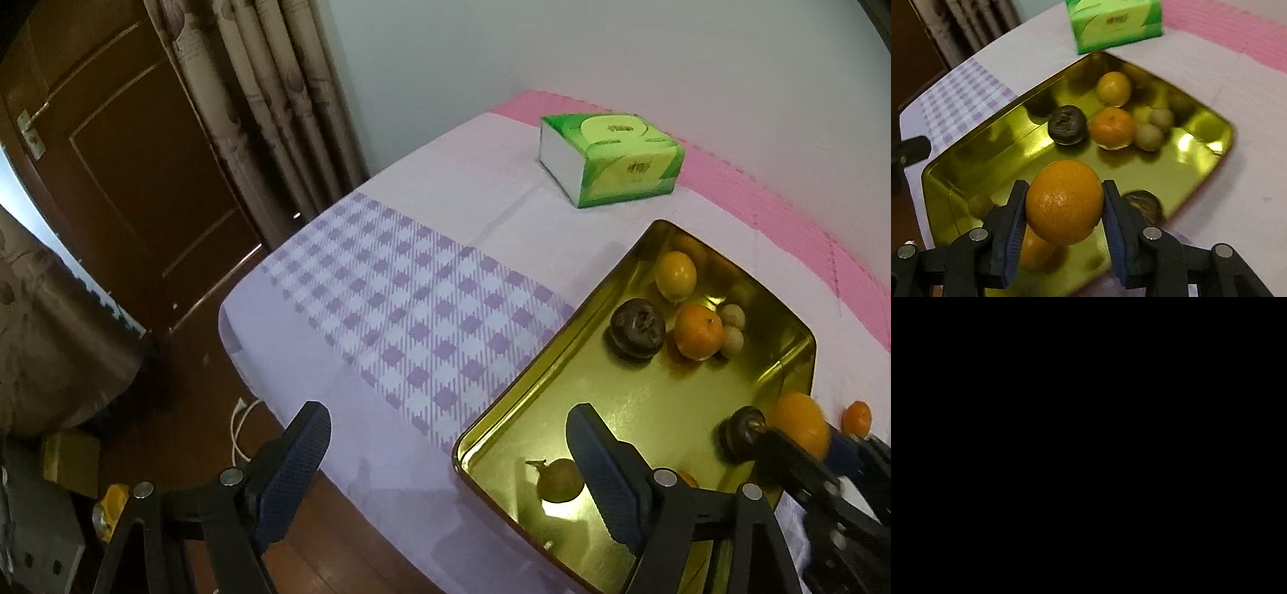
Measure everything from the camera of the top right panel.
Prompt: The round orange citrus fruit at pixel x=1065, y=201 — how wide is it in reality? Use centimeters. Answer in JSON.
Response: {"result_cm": 3.3}

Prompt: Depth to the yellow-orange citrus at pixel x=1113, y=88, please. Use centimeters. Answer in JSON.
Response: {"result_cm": 24.2}

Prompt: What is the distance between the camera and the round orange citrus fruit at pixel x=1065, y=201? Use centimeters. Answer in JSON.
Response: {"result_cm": 9.5}

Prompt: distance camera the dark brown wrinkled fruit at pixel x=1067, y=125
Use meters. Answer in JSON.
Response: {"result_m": 0.237}

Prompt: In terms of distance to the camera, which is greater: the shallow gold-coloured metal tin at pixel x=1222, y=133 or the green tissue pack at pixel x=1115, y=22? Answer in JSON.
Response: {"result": "green tissue pack"}

